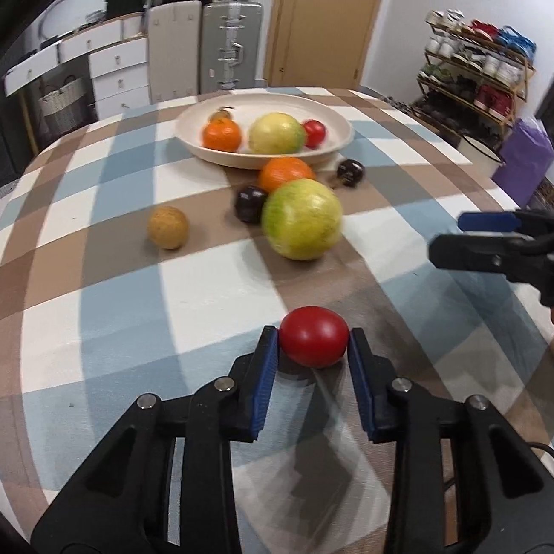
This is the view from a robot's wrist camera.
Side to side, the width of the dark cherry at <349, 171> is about 2.8 centimetres.
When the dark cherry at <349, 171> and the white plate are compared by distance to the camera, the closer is the dark cherry.
